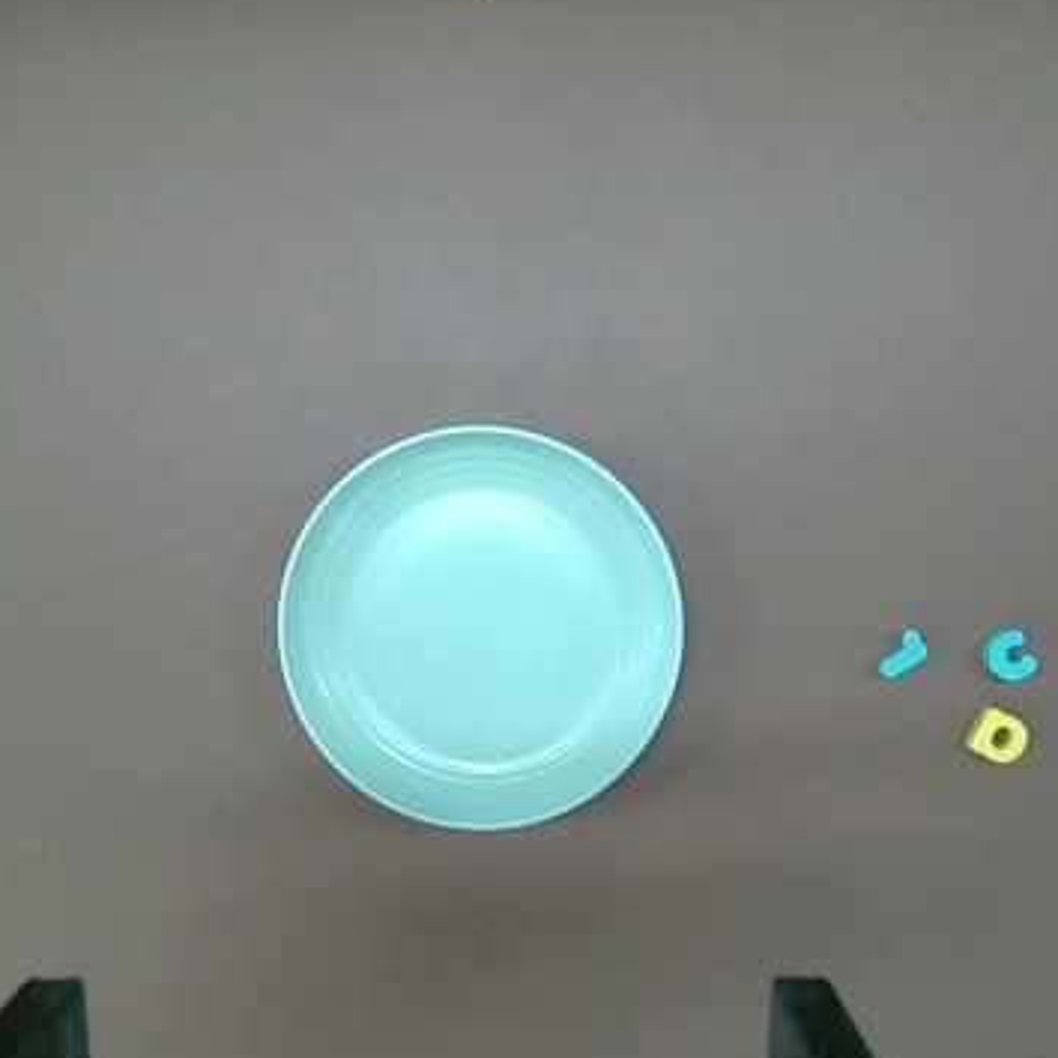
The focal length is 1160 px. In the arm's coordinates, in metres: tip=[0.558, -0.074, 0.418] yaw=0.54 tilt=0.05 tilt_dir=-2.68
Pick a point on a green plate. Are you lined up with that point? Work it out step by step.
Green plate: pixel (482, 632)
Going straight down, the gripper lands at: (524, 619)
Gap right in the image: about -0.021 m
Gap up in the image: about -0.006 m
Image right, in the arm's axes = (cos(yaw), sin(yaw)) = (cos(0.54), sin(0.54)) = (0.858, 0.514)
Image up, in the arm's axes = (-sin(yaw), cos(yaw)) = (-0.514, 0.858)
Move = gap right * image right + gap up * image up = -0.021 * (0.858, 0.514) + (-0.006) * (-0.514, 0.858) = (-0.015, -0.016) m
Goal = tip + move = (0.558, -0.074) + (-0.015, -0.016) = (0.543, -0.090) m
Distance to move = sqrt((-0.015)^2 + (-0.016)^2) = 0.022 m
Lined up (within 0.02 m)? 0.022 >= 0.02, so no
